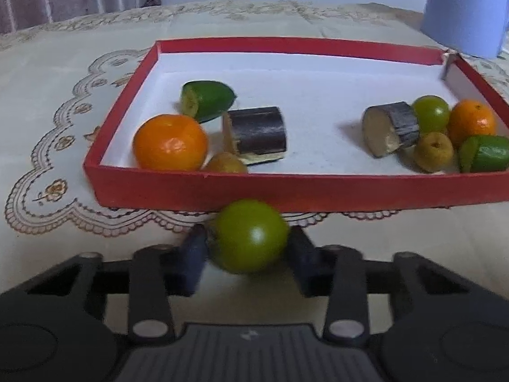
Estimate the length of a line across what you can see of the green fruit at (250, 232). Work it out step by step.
True span ≈ 3.2 cm
Endpoints: (249, 272), (251, 199)
Span in pixels = √((251 − 249)² + (272 − 199)²) = 73 px
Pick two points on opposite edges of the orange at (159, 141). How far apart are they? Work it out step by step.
True span ≈ 4.4 cm
Endpoints: (133, 141), (207, 143)
Span in pixels = √((207 − 133)² + (143 − 141)²) = 74 px
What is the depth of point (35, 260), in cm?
15.0
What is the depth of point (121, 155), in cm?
21.3
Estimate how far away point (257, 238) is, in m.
0.135
